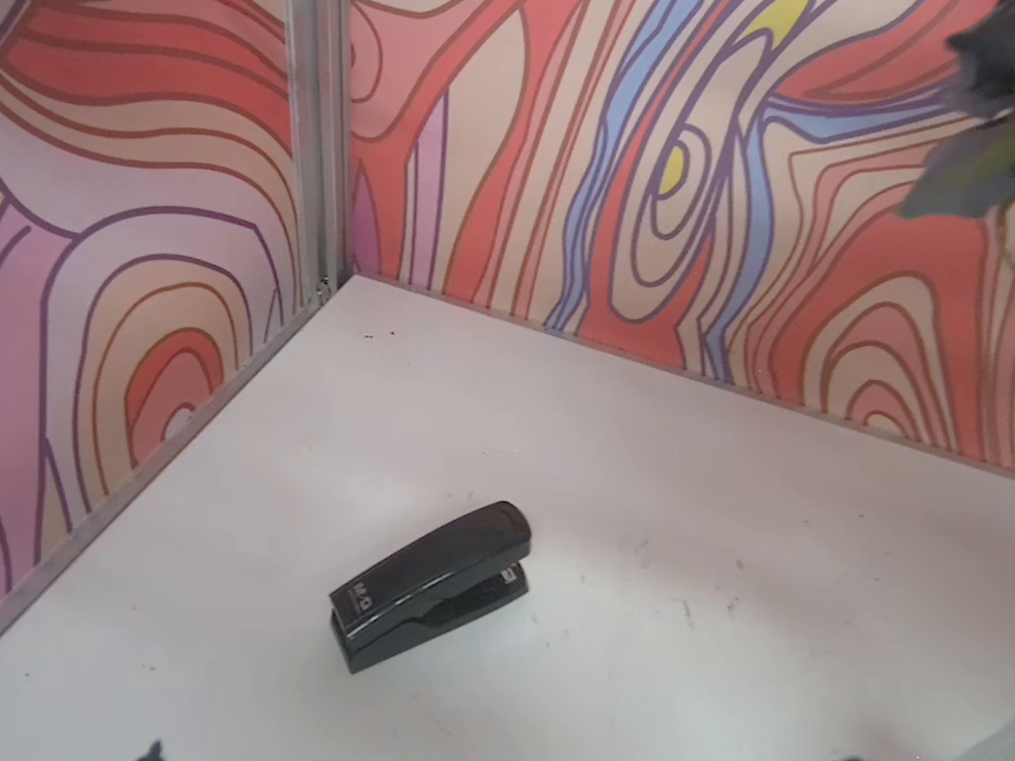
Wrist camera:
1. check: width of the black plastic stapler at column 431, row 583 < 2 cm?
Nope.
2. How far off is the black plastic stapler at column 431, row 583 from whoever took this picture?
About 302 mm from the camera.
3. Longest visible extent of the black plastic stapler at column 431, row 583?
That's around 101 mm.
